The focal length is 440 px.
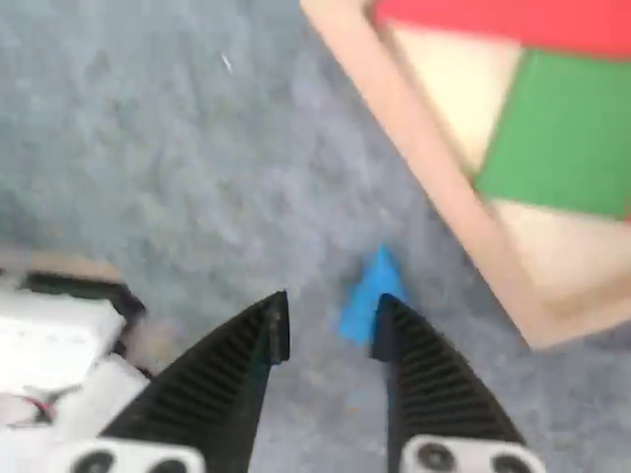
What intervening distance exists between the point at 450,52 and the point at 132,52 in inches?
3.08

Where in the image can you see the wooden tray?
[429, 148]

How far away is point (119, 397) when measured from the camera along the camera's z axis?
15.7 centimetres

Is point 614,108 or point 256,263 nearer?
point 614,108

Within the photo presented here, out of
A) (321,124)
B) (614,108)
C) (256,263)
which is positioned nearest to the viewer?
(614,108)

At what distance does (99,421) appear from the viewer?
15.1cm

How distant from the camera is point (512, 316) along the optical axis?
0.426ft

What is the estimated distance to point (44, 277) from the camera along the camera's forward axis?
0.160 m

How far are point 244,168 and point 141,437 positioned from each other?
0.241ft

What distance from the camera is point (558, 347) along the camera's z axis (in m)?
0.143

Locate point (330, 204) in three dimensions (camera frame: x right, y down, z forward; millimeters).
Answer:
(1, -9, 128)

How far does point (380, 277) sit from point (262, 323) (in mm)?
39

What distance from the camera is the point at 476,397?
0.089 metres

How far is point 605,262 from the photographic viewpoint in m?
0.124

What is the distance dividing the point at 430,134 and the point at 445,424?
0.208 feet

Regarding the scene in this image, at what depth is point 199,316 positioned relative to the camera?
0.522ft

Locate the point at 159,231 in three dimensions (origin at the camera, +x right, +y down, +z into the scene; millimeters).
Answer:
(-53, -2, 142)

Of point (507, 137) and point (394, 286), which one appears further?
point (394, 286)
